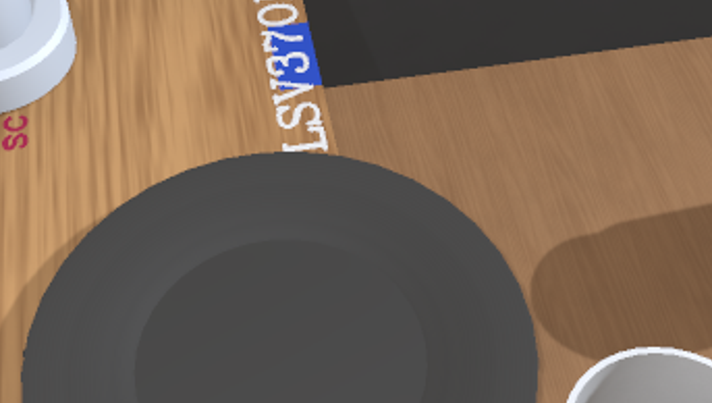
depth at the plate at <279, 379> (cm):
63.1
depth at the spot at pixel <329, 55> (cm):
123.2
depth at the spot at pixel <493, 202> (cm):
70.9
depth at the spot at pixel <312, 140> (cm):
73.7
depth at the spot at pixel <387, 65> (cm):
125.9
